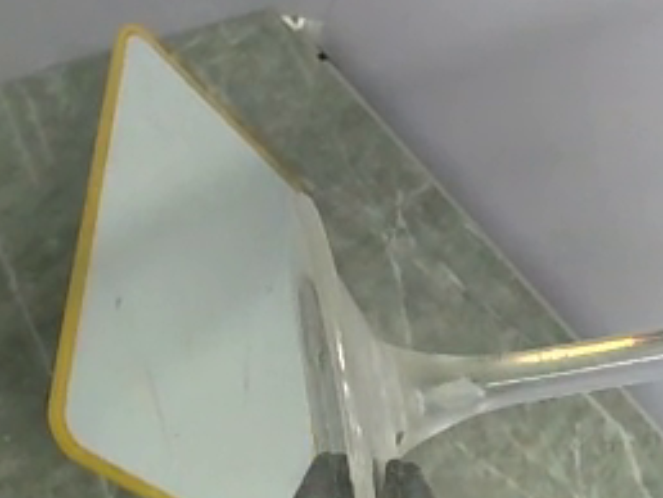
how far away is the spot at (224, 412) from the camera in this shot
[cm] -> ~56.7 centimetres
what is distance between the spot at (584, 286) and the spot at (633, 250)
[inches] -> ~2.5 inches
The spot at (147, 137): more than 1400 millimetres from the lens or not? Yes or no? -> no
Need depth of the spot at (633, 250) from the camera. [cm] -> ~81.6 centimetres
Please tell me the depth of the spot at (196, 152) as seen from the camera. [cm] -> ~64.6 centimetres
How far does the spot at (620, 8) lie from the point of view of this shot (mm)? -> ~755 millimetres
